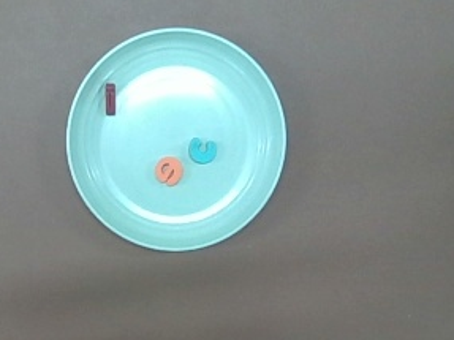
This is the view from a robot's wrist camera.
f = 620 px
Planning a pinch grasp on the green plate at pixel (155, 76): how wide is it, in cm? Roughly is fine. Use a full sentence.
The green plate at pixel (155, 76) is roughly 20 centimetres across.
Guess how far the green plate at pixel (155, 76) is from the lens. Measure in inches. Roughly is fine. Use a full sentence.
In this image, the depth of the green plate at pixel (155, 76) is roughly 22 inches.
